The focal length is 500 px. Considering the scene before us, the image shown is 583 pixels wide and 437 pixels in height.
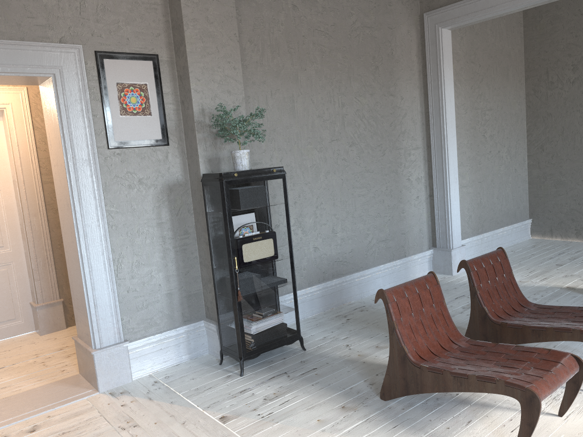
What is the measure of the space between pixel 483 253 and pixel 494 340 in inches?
137

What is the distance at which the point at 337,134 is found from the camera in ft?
16.3

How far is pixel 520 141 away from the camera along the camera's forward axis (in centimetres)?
727

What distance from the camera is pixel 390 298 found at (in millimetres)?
2983

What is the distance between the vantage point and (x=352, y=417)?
116 inches

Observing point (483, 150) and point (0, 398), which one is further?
point (483, 150)

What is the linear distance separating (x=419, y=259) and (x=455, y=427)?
320cm

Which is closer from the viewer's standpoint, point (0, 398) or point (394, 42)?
point (0, 398)

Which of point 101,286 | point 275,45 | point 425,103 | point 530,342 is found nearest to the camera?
point 530,342

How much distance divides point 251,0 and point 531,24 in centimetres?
464

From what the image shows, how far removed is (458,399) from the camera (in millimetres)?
3041

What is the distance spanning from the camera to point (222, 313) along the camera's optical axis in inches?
148

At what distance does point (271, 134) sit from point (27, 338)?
10.2 ft

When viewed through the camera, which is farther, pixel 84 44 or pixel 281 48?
pixel 281 48

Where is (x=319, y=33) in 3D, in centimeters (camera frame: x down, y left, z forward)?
(-175, -6, 477)

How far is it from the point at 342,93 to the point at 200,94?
168cm

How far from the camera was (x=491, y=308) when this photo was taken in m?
3.48

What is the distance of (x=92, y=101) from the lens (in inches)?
137

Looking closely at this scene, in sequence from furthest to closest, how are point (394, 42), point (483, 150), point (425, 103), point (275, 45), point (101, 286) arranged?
point (483, 150) > point (425, 103) > point (394, 42) > point (275, 45) > point (101, 286)

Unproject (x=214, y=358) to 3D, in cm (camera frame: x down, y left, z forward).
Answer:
(111, 79, 401)

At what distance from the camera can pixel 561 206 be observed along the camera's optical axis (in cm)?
714

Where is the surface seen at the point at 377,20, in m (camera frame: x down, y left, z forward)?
(-2.07, -0.67, 5.26)

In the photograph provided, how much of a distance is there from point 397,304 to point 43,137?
3.90 meters
